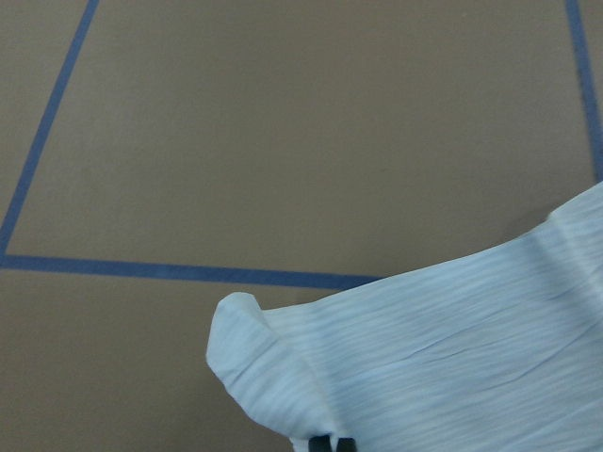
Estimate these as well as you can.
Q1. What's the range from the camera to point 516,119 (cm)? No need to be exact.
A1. Depth: 30 cm.

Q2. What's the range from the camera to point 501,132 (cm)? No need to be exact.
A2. Depth: 30 cm.

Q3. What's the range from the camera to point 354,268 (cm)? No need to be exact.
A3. Depth: 27 cm.

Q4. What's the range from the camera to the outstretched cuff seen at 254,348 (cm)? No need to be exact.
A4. Depth: 19 cm.

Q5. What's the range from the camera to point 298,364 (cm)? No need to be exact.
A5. Depth: 18 cm.

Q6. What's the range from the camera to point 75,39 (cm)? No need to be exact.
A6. Depth: 37 cm.

